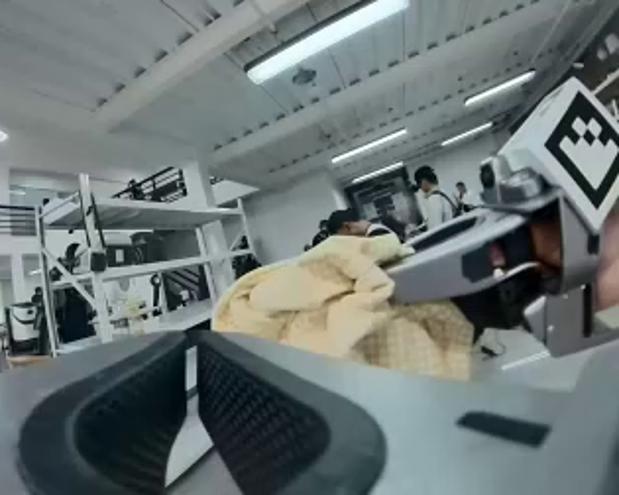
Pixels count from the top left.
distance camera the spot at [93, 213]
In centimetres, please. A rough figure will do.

Looks like 130cm.

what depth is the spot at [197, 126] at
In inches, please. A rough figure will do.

It's about 117in away.

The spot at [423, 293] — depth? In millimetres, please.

Roughly 207mm.

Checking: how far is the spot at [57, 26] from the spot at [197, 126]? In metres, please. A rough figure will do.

Best guess: 2.02m.

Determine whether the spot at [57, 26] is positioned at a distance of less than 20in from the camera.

nope

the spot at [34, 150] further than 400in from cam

nope

